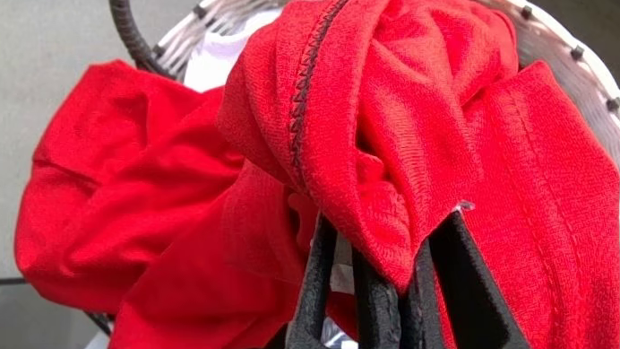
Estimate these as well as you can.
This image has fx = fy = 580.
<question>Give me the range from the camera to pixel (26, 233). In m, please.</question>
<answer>0.400 meters</answer>
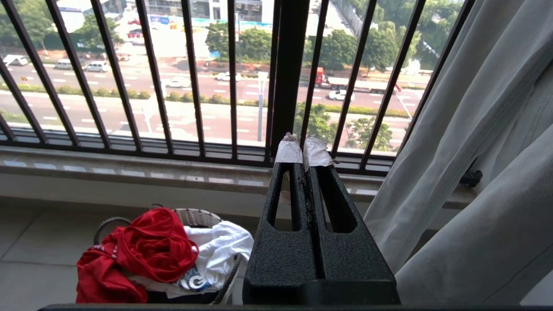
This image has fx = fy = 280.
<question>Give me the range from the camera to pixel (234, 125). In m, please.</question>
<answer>1.031 meters</answer>
